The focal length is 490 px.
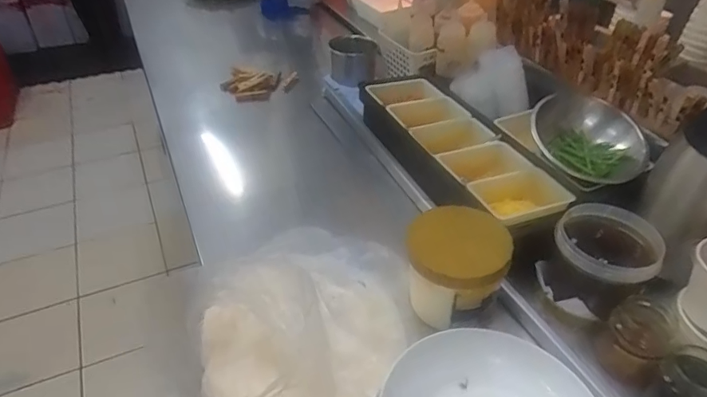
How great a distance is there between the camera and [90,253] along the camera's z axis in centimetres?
189.7

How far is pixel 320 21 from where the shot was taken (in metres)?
1.61

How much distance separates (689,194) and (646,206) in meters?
0.06

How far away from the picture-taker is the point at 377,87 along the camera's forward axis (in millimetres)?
967

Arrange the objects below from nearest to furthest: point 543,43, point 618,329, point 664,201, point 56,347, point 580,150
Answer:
point 618,329, point 664,201, point 580,150, point 543,43, point 56,347

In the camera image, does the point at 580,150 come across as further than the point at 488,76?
No

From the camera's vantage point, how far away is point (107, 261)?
1839 mm

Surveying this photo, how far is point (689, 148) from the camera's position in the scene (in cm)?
61.1

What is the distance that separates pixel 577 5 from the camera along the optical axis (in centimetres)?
80.2

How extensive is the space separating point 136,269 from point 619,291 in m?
1.65

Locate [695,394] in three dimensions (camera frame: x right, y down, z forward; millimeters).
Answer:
(343, 197, 494)

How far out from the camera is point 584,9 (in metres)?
0.78

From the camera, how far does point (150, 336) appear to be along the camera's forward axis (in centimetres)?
158.2

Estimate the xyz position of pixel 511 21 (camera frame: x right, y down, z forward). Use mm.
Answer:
(305, -342, 952)

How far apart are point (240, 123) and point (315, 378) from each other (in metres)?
0.89

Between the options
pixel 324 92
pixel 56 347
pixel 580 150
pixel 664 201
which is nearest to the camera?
pixel 664 201

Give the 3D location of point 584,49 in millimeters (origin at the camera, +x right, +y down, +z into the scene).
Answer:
(378, -245, 805)

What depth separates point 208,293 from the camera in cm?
56.8

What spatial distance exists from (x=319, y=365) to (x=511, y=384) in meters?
0.23

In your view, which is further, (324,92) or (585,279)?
(324,92)

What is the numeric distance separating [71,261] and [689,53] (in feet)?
6.74

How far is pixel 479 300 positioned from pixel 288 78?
30.87 inches

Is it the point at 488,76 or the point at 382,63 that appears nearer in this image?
the point at 488,76
